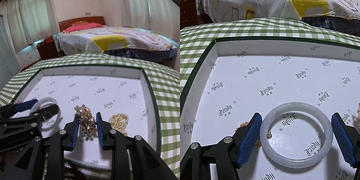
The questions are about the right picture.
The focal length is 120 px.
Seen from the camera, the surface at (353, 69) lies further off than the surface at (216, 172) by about 9.3 centimetres.
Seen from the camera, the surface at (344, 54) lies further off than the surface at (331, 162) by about 9.8 centimetres.
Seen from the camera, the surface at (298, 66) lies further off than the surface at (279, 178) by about 9.5 centimetres.
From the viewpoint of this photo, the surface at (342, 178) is 9.1 centimetres away.
